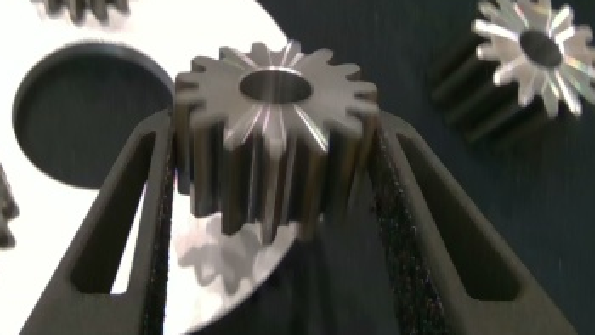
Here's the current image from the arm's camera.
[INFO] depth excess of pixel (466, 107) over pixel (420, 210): 105 mm
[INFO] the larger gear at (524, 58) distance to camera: 189 mm
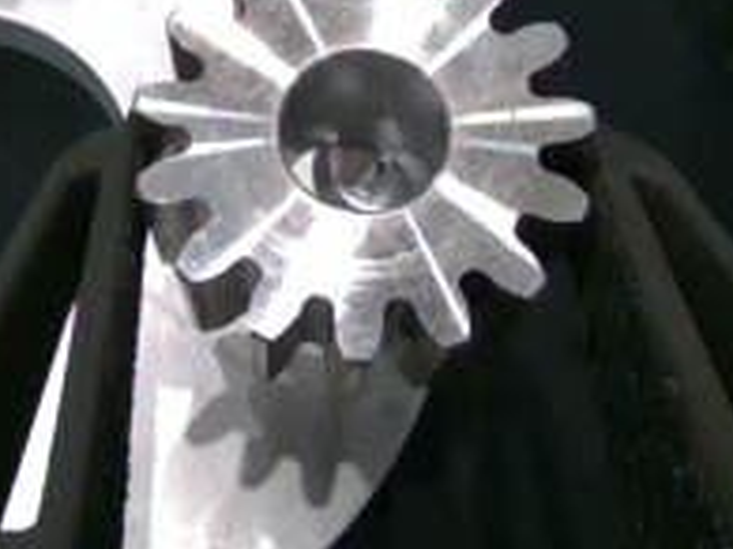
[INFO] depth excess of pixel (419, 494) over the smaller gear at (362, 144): 40 mm
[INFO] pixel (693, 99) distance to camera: 188 mm
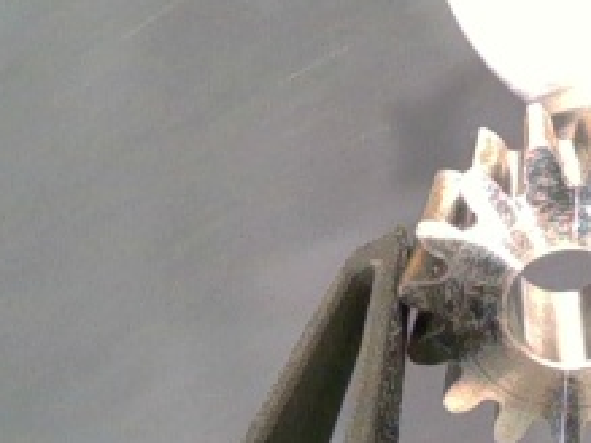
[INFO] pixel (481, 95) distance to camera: 233 mm
